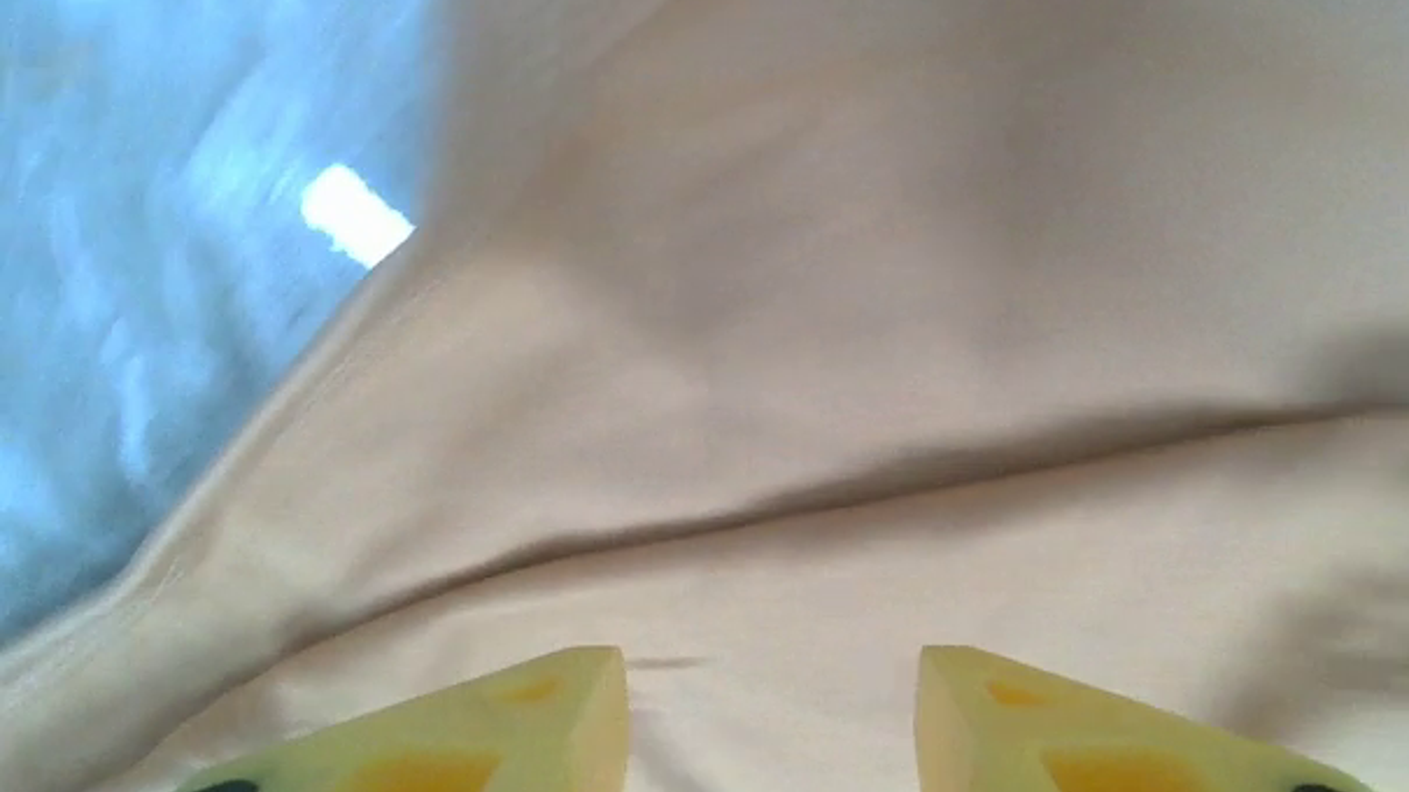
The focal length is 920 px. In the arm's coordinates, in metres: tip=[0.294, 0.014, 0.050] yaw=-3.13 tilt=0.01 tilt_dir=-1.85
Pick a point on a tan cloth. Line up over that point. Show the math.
Tan cloth: at (935, 157)
Going straight down, the gripper lands at: (768, 492)
Offset right in the picture ≈ 0.021 m
Offset up in the picture ≈ 0.047 m
Picture right, in the arm's axes = (cos(yaw), sin(yaw)) = (cos(-3.13), sin(-3.13)) = (-1.000, -0.012)
Picture up, in the arm's axes = (-sin(yaw), cos(yaw)) = (0.012, -1.000)
Move = offset right × picture right + offset up × picture up = 0.021 × (-1.000, -0.012) + 0.047 × (0.012, -1.000) = (-0.020, -0.047) m
New position = tip + move = (0.294, 0.014) + (-0.020, -0.047) = (0.274, -0.033) m
Distance to move = √((-0.020)² + (-0.047)²) = 0.051 m
Already lined up (within 0.02 m)? 0.051 ≥ 0.02, so no
